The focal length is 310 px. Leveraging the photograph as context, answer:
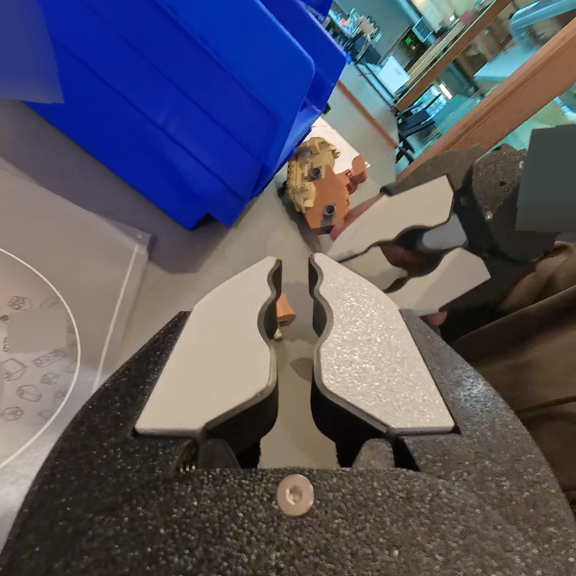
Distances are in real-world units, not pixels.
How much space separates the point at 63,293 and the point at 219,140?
10.5 cm

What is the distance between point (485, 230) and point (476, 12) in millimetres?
6815

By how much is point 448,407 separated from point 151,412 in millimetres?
63

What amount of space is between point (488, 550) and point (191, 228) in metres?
0.210

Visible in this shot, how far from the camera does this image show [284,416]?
0.186 meters

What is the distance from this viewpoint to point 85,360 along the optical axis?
0.129m

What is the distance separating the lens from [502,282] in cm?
19.0

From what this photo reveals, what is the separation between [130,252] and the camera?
0.174 m

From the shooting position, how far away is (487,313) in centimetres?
39.0

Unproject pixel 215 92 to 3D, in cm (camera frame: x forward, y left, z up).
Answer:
(15.0, 3.5, 9.5)

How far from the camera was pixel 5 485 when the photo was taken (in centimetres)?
9.1

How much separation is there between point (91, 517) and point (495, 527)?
0.206 feet

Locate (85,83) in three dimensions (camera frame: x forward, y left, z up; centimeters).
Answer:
(16.6, 10.6, 10.8)

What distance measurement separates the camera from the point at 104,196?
18.8 centimetres

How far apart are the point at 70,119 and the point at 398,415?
226mm

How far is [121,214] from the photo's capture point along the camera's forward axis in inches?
7.42

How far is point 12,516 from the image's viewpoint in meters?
0.088

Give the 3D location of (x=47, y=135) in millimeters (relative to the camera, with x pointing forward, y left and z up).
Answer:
(185, 140, 90)
